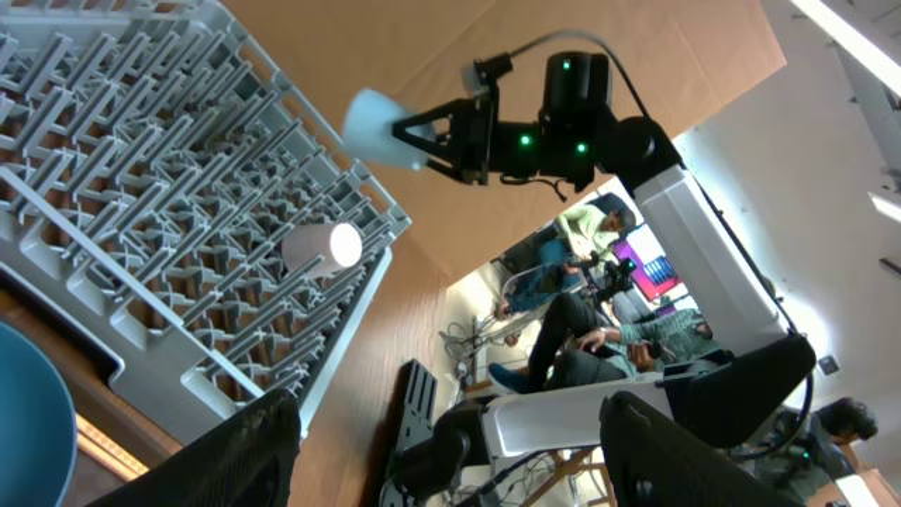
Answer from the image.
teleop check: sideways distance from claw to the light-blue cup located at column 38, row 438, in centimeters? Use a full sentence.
The arm's lateral step to align the jaws with the light-blue cup located at column 38, row 438 is 27.8 cm left.
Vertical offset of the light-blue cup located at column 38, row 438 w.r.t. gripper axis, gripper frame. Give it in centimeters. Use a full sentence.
In tool coordinates, the vertical delta from the gripper's pointing axis to the light-blue cup located at column 38, row 438 is 17.3 cm down.
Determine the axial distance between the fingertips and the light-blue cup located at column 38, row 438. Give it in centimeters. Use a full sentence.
In the pointing direction, the distance still to close between the jaws and the light-blue cup located at column 38, row 438 is 14.7 cm.
